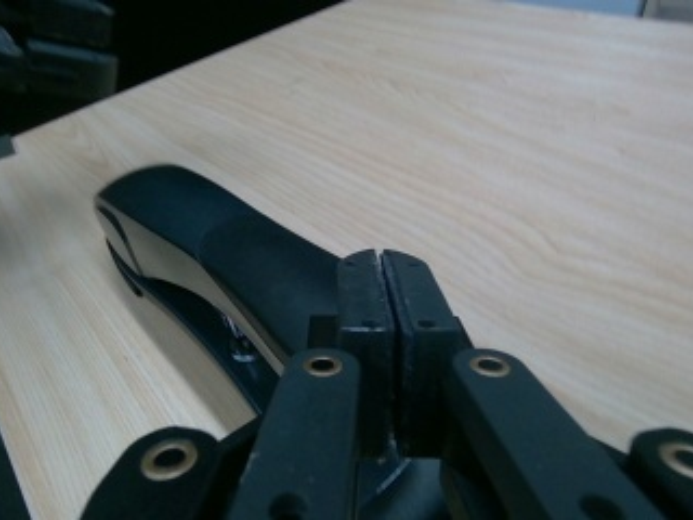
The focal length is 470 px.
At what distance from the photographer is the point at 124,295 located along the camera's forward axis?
0.848 feet

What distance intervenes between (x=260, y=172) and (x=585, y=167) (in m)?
0.21

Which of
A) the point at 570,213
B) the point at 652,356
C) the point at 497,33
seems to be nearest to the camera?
the point at 652,356

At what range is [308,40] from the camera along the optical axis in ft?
1.75

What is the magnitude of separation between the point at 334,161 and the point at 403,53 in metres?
0.20

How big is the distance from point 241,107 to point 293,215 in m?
0.18

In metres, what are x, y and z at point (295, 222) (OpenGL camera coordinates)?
(-0.032, 0.023, -0.290)

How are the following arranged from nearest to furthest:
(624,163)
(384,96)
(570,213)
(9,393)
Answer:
(9,393), (570,213), (624,163), (384,96)

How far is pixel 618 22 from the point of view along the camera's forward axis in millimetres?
458

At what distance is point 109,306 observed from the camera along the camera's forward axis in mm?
254

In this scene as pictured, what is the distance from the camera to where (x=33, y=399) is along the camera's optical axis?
0.21 metres

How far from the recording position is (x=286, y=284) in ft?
0.52

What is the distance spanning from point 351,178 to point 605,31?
32.0cm

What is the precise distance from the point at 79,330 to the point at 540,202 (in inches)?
10.42

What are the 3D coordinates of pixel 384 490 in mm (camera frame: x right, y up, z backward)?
(12, -72, -147)

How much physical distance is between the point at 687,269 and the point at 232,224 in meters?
0.21

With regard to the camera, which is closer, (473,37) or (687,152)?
(687,152)

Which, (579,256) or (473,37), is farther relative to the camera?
(473,37)

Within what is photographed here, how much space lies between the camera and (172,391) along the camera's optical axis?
209mm

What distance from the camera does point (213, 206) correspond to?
198 millimetres

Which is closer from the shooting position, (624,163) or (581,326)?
(581,326)

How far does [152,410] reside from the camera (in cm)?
20.3

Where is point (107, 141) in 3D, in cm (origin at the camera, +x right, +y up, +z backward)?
(-20.9, 10.3, -40.5)
